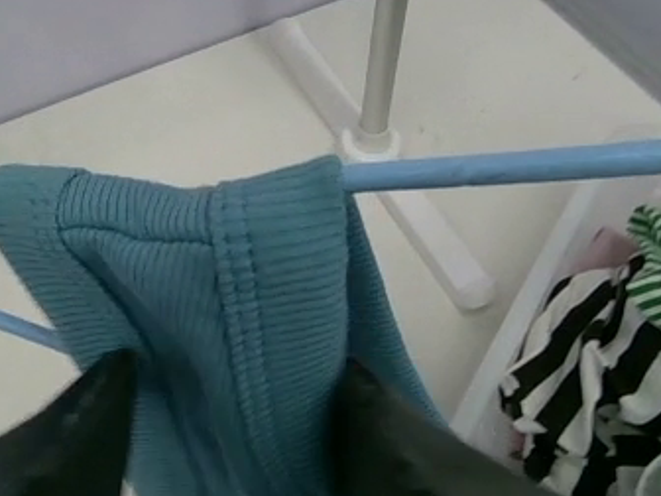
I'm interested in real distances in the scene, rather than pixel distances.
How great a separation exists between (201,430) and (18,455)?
0.057 m

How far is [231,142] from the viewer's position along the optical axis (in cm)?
72.9

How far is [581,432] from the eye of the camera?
1.573 feet

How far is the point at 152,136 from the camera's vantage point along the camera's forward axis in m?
0.728

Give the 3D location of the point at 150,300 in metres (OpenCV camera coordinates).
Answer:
(-0.030, 0.009, 0.124)

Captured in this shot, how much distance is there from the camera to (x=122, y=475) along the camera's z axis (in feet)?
0.435

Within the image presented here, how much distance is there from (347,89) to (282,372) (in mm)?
673

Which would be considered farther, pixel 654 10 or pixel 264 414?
pixel 654 10

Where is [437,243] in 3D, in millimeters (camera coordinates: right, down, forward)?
(88, -4, 654)

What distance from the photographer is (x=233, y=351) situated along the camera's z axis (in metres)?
0.126

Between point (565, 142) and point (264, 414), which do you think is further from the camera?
point (565, 142)

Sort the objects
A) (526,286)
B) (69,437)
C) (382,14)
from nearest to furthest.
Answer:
(69,437), (526,286), (382,14)

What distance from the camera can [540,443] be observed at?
1.639 ft

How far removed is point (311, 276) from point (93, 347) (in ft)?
0.154

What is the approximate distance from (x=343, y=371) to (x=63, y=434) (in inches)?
2.12

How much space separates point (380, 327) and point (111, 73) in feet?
2.242

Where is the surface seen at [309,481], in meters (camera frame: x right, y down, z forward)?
(-0.004, 0.043, 0.141)

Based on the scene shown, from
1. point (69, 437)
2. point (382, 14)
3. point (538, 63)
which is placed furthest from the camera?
point (538, 63)

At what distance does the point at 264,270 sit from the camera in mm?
119

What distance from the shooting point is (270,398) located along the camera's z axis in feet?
0.429

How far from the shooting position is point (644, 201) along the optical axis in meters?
0.648

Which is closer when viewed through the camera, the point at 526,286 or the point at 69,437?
the point at 69,437

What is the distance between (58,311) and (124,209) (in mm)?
28
